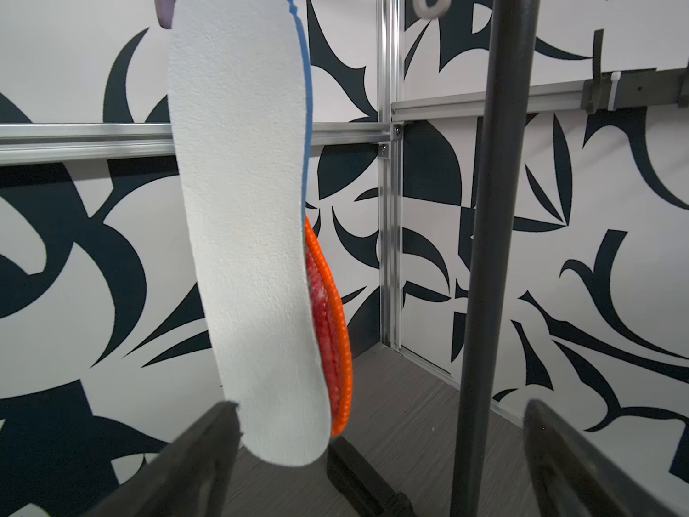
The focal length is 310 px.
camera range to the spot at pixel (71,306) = 34.8cm
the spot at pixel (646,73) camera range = 27.6cm
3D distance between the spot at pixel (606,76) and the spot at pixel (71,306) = 62.0cm
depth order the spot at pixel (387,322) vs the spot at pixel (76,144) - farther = the spot at pixel (387,322)
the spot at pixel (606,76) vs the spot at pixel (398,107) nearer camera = the spot at pixel (606,76)
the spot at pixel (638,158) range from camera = 32.3cm
